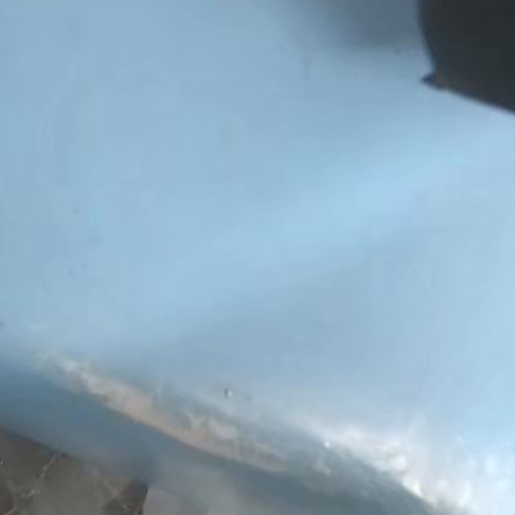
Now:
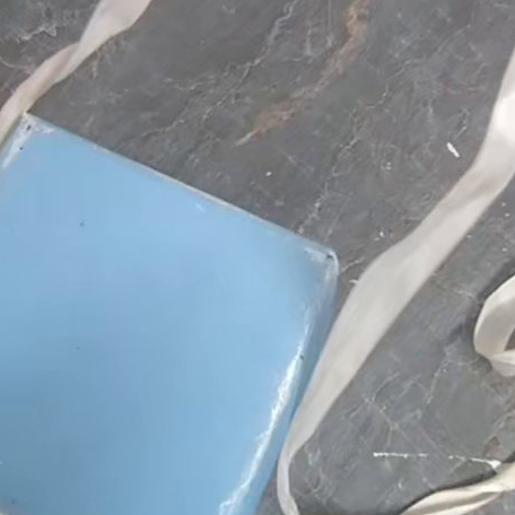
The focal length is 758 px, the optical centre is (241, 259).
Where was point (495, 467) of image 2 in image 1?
out of view
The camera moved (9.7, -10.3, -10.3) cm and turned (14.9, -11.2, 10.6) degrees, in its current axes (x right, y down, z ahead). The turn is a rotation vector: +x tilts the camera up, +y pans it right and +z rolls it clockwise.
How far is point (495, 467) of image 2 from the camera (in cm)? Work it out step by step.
In image 1: out of view, so can't triangulate
Estimated depth: about 33.4 cm
